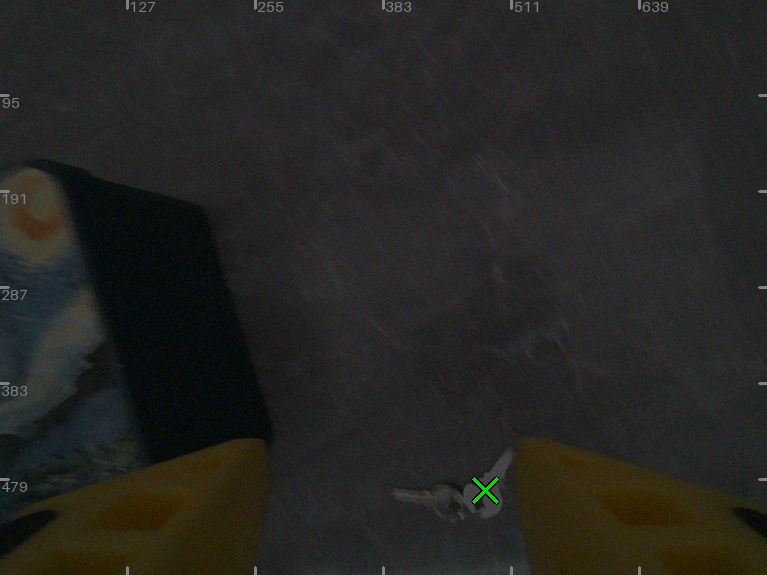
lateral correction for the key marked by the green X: right
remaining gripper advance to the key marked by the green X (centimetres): 6.4
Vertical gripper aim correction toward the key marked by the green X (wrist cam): down
